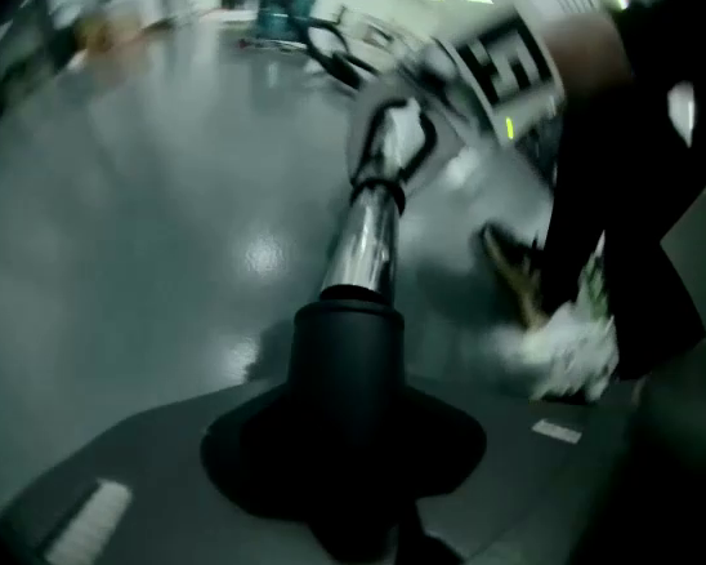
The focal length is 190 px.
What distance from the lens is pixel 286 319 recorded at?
0.180 meters

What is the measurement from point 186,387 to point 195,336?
45 mm

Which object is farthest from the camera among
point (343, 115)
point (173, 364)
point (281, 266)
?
point (343, 115)

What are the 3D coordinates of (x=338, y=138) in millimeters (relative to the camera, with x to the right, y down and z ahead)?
(-28, -304, 354)

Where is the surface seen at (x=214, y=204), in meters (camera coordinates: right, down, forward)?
(-0.162, -0.092, 0.188)

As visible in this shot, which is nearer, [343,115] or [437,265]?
[437,265]

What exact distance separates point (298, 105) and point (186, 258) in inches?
18.03

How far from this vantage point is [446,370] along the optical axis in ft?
0.802

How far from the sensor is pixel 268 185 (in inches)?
9.16

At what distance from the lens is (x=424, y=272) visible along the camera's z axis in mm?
296

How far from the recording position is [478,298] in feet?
1.121

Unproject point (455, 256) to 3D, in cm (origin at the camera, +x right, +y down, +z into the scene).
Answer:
(20.1, -5.1, 35.7)

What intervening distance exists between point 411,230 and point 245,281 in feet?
0.891

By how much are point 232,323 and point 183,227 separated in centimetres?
12.1

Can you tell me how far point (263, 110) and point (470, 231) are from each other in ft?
1.799

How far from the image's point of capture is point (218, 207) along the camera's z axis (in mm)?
190

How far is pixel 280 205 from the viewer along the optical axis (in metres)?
0.228

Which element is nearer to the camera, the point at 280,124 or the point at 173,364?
the point at 173,364

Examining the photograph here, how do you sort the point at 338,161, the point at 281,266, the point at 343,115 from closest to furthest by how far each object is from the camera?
1. the point at 281,266
2. the point at 338,161
3. the point at 343,115

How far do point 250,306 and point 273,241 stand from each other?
0.256 ft

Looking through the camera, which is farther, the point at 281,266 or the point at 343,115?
the point at 343,115

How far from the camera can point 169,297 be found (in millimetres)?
135

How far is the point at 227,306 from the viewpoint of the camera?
0.158m
